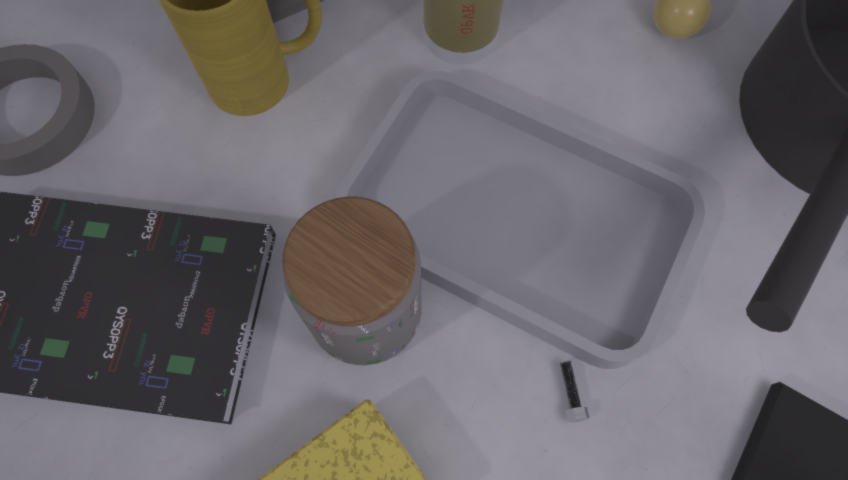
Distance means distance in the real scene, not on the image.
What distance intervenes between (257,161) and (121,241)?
112 mm

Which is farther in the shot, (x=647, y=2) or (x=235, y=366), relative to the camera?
(x=647, y=2)

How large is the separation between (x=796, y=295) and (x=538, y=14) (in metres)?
0.322

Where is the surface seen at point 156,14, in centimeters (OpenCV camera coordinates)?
(-22.5, -19.0, 54.2)

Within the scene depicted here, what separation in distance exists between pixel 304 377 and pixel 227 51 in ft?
0.737

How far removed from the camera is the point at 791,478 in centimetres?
39.2

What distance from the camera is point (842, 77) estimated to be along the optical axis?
1.688 ft

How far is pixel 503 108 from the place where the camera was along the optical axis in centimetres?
48.4

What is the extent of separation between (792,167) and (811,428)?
18.6 centimetres

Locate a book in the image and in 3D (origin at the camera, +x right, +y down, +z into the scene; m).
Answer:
(128, 305), at (-0.196, 0.043, 0.427)

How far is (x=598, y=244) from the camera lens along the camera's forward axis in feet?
1.515

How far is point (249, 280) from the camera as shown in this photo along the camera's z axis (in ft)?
1.423

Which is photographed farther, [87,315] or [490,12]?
[490,12]

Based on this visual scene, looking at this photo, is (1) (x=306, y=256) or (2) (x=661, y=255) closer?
(1) (x=306, y=256)

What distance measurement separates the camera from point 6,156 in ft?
1.522

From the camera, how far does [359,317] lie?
33.3 cm

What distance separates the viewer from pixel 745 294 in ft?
1.480

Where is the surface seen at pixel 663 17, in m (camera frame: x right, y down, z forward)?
(0.189, -0.176, 0.509)
